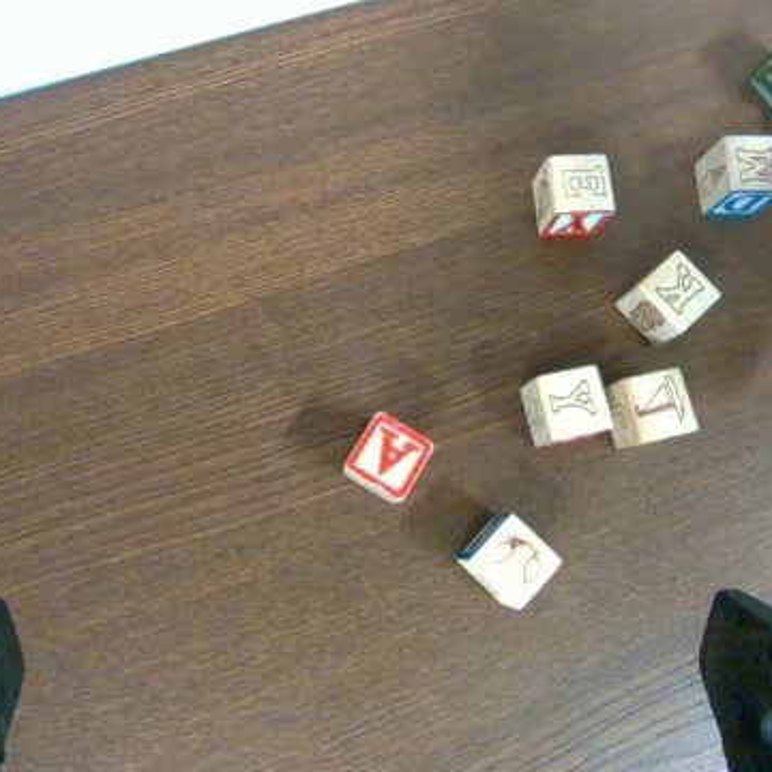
Input: From this photo, how wide is the block at pixel x=509, y=560? Give it in mm. Just the number.
Output: 35
Input: Planning a pinch grasp on the red-faced cube at pixel x=391, y=453: how wide is it? Give it in mm. Just the number.
Output: 31
Input: the depth at the red-faced cube at pixel x=391, y=453? Give it in mm. Just the number.
Output: 308
Input: Depth to the block at pixel x=509, y=560, please. Give it in mm. Just the number.
Output: 303
